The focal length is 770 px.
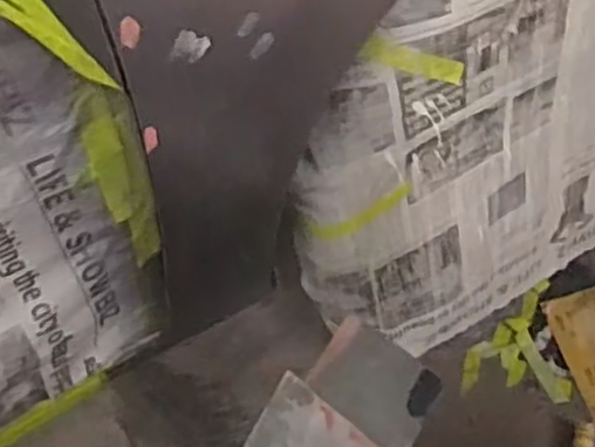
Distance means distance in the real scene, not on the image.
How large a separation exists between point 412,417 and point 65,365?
26.5 centimetres

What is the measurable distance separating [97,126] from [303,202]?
0.24m

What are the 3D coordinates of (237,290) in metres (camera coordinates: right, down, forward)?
(-0.049, 0.054, 0.664)

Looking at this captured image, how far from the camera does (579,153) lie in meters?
0.79

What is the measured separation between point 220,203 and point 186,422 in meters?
0.38

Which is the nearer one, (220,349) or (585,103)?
(585,103)

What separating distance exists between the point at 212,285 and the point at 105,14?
0.30 meters

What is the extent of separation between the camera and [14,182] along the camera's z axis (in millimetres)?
439

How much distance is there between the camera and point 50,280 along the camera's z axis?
0.51 meters

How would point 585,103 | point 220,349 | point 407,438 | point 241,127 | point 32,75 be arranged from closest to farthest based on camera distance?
1. point 32,75
2. point 407,438
3. point 241,127
4. point 585,103
5. point 220,349

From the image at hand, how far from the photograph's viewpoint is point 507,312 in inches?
36.70

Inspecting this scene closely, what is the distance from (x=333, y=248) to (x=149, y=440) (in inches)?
14.54

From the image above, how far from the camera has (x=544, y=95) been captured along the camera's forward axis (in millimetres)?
687

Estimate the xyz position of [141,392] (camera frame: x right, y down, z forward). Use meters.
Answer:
(-0.179, 0.193, 0.953)

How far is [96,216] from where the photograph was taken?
0.49 metres

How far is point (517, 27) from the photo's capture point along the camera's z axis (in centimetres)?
59.6

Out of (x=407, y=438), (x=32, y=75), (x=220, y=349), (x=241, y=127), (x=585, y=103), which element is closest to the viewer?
(x=32, y=75)

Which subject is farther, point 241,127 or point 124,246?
point 241,127

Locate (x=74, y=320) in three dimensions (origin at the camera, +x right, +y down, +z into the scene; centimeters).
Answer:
(-14.7, 6.3, 54.6)

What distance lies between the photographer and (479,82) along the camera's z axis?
619 mm

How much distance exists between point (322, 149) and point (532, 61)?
20.1 cm

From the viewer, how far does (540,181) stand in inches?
30.46
